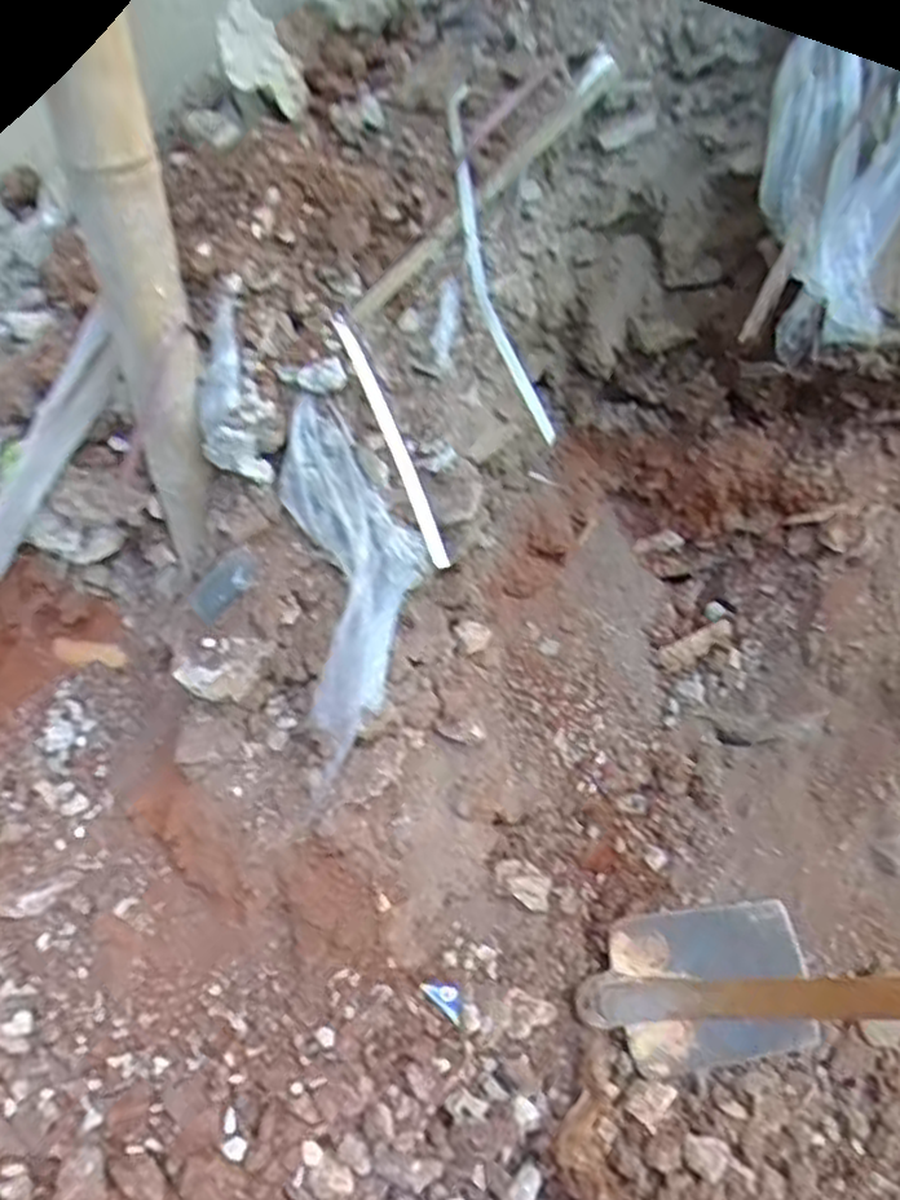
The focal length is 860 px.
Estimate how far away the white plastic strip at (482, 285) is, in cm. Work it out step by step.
Opposite edges: (455, 90), (547, 443)
True size ≈ 35.7 cm
Size in pixels = sqrt((547 - 455)^2 + (443 - 90)^2) = 365 px
Distance = focal length * true size / size in pixels = 860 * 35.7 / 365 = 84.1 cm
